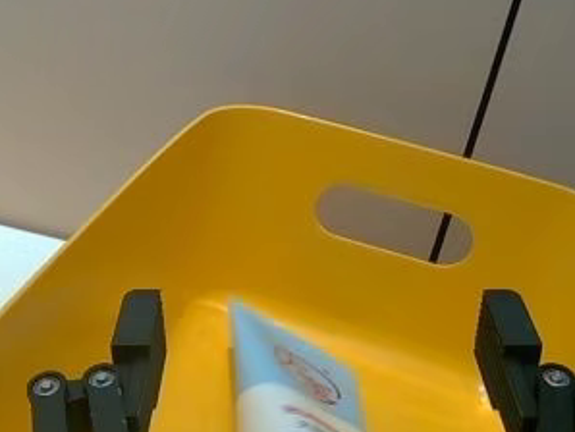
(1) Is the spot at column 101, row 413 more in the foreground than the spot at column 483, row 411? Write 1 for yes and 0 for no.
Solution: 1
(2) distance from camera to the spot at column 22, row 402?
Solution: Somewhere near 0.229 m.
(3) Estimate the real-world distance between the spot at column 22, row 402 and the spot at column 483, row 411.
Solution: Roughly 0.247 m.
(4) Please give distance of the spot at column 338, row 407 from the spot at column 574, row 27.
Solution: Straight line: 0.211 m.
